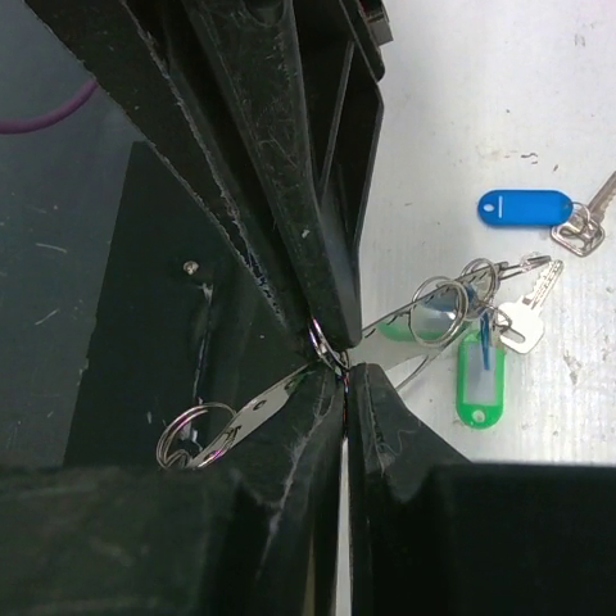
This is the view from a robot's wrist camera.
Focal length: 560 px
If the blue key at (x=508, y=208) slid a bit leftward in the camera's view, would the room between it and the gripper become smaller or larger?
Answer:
Smaller.
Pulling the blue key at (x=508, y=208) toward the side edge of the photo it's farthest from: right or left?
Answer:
Left.
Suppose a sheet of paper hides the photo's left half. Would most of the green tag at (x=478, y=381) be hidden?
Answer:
No.
